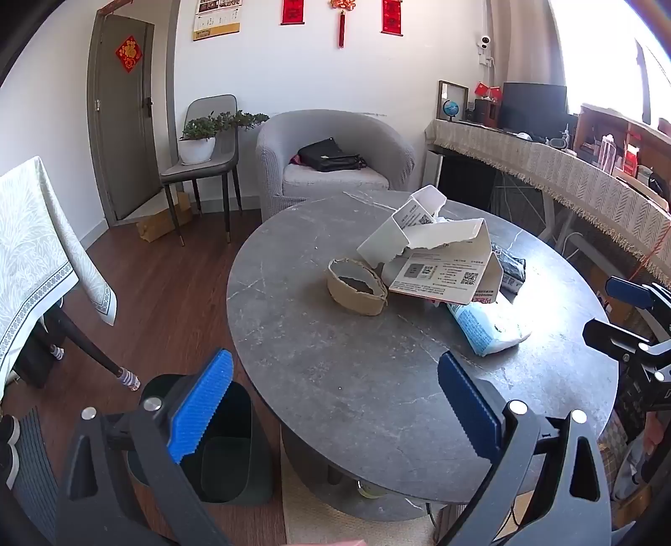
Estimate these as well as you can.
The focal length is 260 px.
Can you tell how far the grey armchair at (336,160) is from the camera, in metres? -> 1.182 m.
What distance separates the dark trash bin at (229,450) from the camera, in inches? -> 19.8 in.
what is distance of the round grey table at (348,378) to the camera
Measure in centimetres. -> 15.3 cm.
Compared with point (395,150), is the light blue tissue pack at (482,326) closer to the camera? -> Yes.
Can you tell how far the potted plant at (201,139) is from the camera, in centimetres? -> 105.6 cm.
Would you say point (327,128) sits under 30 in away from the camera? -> No.
